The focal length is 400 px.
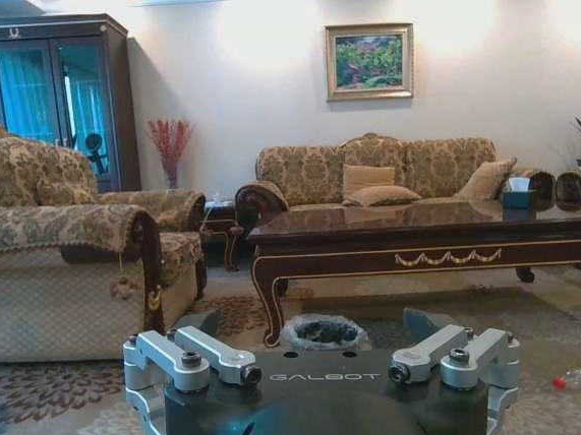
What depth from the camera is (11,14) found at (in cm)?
373.3

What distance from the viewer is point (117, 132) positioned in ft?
11.208

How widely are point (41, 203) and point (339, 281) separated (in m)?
1.724

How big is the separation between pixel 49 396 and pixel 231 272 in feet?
5.598

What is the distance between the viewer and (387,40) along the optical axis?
3.650 meters

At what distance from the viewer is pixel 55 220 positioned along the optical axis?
1428 mm

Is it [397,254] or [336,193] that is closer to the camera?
[397,254]

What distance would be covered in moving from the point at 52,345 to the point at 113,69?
2.573 metres

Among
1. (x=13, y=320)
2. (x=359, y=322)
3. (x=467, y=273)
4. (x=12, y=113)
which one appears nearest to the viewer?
(x=13, y=320)

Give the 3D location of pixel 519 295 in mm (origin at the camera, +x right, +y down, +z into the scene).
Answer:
(1295, 441, 2236)

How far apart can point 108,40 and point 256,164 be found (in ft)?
5.179

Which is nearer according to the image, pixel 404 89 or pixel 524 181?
pixel 524 181

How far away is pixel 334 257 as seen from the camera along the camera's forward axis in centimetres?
171.4

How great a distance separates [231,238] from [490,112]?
2.655 m

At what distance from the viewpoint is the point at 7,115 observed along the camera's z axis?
134.76 inches

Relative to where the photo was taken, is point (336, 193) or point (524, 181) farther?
point (336, 193)

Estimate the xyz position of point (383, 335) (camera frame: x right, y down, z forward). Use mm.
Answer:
(428, 546, 1828)

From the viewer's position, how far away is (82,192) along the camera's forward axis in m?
2.112

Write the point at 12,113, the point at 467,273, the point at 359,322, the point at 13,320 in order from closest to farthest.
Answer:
the point at 13,320 → the point at 359,322 → the point at 467,273 → the point at 12,113

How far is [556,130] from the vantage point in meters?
3.717

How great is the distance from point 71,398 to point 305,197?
2392 mm

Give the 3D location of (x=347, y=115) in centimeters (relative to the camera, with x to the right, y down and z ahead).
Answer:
(53.7, -94.6, 374.6)

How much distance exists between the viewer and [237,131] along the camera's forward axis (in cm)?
376.9
